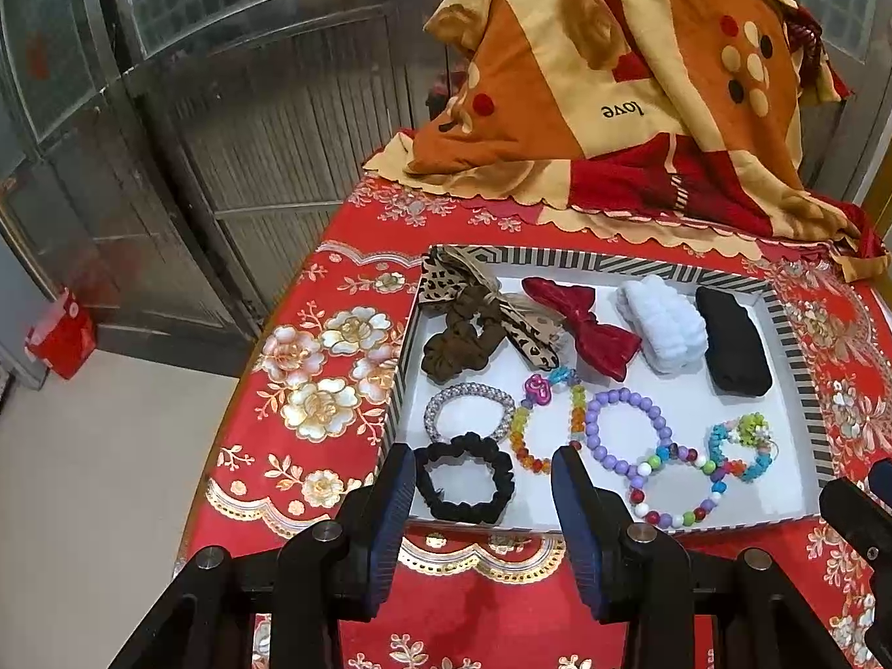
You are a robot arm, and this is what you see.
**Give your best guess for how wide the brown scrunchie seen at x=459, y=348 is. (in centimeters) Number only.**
3.9

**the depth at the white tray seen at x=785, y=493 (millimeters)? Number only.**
238

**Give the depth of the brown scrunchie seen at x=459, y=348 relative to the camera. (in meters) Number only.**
0.290

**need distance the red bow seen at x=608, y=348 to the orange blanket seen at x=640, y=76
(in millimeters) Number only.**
395

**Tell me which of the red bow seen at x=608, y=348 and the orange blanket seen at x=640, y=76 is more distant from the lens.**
orange blanket

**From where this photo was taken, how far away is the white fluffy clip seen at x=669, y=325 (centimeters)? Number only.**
28.8

